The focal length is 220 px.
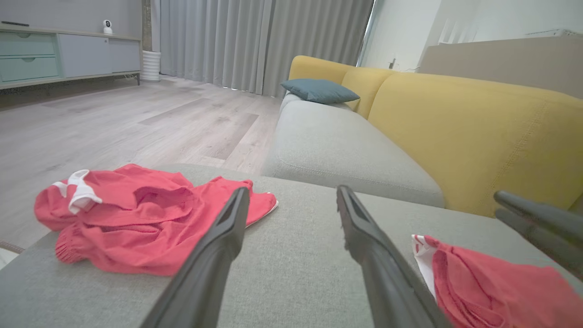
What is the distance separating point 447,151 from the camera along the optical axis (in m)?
0.756

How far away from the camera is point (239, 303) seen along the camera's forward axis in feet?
0.701

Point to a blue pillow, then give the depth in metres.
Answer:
[318,90], 1.646 metres

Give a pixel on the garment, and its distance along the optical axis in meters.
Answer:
(492, 287), 0.219 meters

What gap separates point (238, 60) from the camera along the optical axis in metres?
3.418

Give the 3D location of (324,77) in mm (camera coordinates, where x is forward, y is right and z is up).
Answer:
(2683, 390, 1166)

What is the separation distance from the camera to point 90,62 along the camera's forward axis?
184.4 centimetres

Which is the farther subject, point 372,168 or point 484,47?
point 484,47

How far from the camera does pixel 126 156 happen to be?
3.700ft

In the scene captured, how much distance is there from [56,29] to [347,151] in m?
2.259

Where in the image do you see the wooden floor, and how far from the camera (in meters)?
(113,123), 1.452 meters

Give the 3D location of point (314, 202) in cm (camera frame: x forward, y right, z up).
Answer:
(39.7, 4.0, -5.2)

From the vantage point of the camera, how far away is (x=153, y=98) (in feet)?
7.192

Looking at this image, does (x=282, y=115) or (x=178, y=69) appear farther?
(x=178, y=69)

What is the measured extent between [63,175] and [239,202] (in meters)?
1.230

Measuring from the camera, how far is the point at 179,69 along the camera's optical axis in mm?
3495

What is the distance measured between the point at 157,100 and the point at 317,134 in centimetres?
199.9

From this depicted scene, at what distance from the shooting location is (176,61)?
3.437m

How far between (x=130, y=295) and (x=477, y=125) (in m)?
0.885

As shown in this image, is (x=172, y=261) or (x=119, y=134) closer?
(x=172, y=261)
